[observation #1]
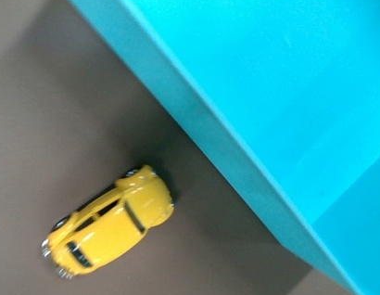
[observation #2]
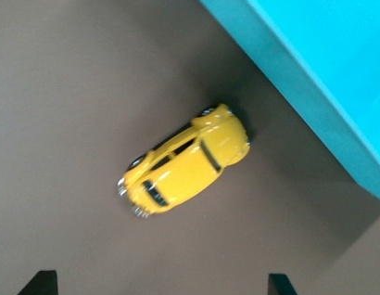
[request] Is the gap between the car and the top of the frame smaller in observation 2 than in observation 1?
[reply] yes
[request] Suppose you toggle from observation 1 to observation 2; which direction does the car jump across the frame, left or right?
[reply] right
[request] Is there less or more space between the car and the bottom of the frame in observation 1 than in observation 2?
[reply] less
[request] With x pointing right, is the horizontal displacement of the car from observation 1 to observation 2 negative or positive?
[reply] positive
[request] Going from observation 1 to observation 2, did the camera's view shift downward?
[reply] yes
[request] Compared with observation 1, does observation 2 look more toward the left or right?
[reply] left
